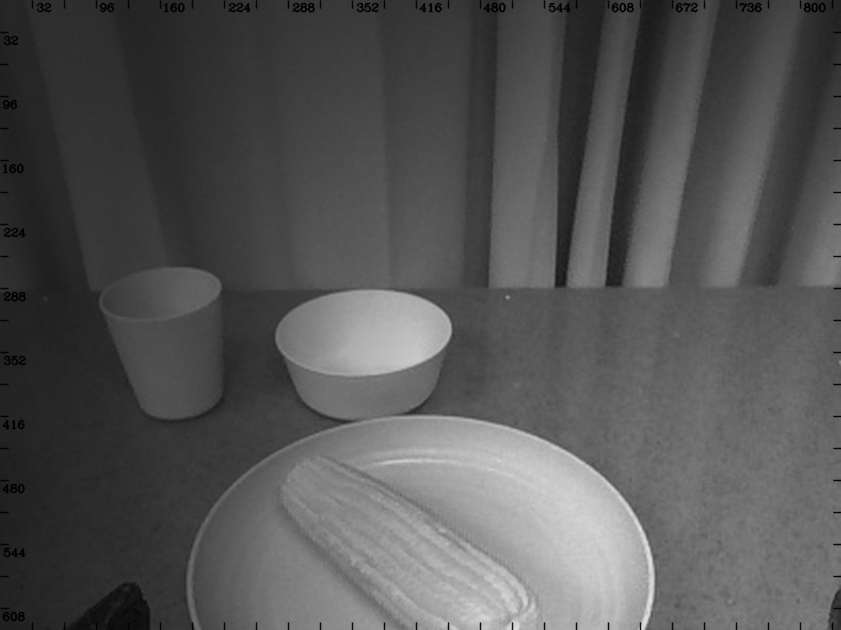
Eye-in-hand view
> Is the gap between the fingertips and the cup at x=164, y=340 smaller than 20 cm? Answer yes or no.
no
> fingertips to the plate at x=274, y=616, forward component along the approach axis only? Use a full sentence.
The plate at x=274, y=616 lies ahead of the gripper tips, along the gripper axis, by 21.5 cm.
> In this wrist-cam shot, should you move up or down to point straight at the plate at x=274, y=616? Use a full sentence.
For the fingers to point right at the plate at x=274, y=616, the wrist-cam view says move down.
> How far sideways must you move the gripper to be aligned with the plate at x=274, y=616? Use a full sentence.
The arm's lateral step to align the jaws with the plate at x=274, y=616 is 7.7 cm left.
